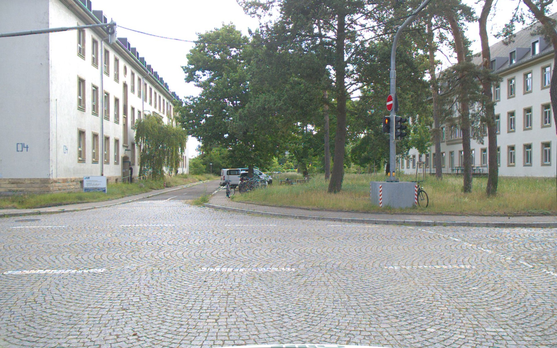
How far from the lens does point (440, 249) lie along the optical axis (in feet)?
30.3

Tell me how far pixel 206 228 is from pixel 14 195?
19.7 metres

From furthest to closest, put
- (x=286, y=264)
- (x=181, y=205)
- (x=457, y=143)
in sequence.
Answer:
(x=457, y=143) → (x=181, y=205) → (x=286, y=264)

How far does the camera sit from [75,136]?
103 ft

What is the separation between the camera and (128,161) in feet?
150

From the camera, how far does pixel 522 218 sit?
15.3m

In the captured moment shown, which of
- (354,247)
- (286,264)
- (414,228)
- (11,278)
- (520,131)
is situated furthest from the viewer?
(520,131)

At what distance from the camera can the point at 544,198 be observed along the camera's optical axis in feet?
57.3

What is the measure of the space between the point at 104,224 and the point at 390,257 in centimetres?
896

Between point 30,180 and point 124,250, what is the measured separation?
21.8m

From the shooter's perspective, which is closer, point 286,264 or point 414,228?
point 286,264

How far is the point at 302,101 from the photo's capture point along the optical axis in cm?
2093

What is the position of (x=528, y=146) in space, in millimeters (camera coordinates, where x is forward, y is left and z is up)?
(49122, -25713, 2450)

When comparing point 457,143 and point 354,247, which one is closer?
point 354,247

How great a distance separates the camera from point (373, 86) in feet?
74.6

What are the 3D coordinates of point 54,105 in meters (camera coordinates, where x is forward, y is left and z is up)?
(28.16, 13.72, 3.77)

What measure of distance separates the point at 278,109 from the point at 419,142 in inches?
718

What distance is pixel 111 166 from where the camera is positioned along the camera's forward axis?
39851 millimetres

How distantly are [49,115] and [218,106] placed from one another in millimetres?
11427

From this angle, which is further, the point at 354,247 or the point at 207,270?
the point at 354,247

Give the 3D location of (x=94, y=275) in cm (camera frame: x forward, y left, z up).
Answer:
(699, 282, -149)

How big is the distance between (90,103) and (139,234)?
2620 centimetres

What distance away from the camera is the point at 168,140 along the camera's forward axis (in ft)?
152
